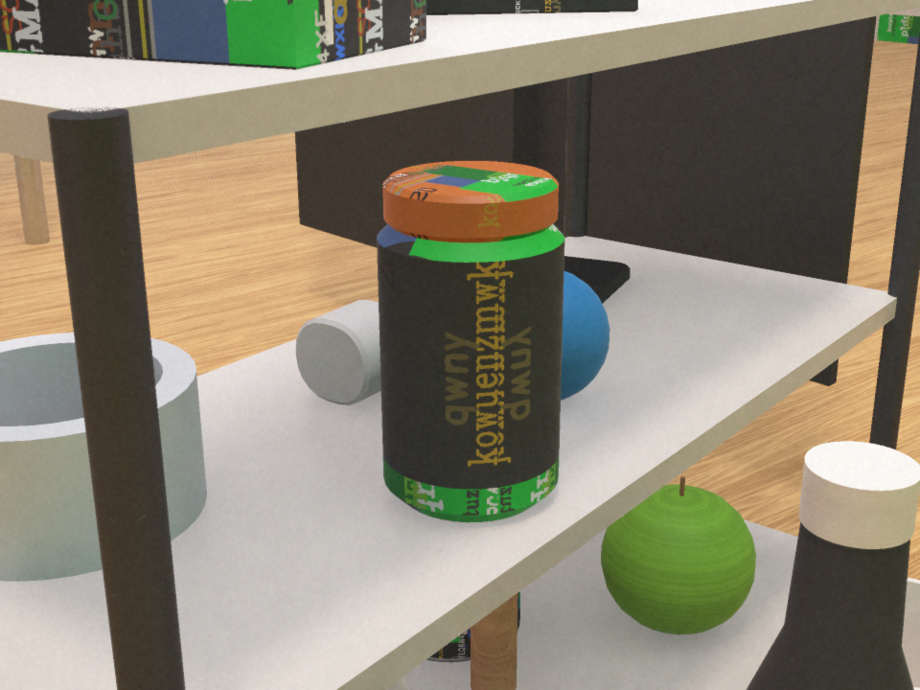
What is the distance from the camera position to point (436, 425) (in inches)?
15.61

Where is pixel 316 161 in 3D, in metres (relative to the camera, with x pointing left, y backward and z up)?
(0.131, -1.108, 0.168)

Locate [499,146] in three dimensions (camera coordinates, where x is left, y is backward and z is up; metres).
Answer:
(-0.029, -0.890, 0.146)

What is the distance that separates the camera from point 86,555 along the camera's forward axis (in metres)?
0.381

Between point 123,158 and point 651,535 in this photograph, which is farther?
point 651,535

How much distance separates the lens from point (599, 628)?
2.100ft

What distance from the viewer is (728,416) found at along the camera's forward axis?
498 mm

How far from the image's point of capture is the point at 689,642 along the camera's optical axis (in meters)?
0.627

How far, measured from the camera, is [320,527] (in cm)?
41.0

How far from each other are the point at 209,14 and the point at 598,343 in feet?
0.801

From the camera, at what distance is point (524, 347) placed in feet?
1.280

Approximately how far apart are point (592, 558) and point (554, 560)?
1.016ft

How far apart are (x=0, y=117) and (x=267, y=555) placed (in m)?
0.189

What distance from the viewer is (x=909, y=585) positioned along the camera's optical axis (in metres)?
0.547

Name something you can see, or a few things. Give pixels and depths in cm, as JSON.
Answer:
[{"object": "plug", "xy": [341, 353], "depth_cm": 49.9}]

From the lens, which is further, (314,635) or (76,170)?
(314,635)

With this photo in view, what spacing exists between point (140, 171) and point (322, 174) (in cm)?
77.9

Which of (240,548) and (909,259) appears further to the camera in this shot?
(909,259)
